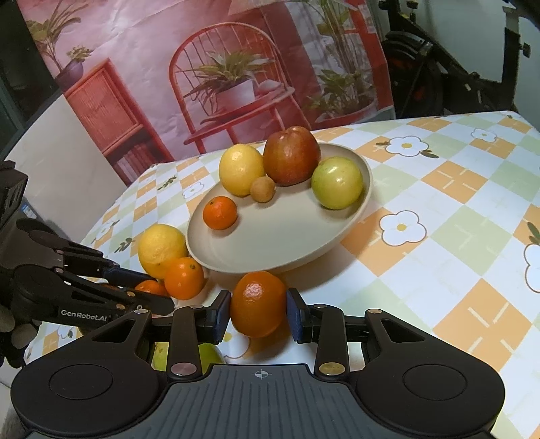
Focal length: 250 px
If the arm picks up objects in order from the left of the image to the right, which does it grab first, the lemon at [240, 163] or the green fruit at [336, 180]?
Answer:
the lemon
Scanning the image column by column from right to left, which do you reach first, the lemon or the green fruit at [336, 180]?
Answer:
the green fruit
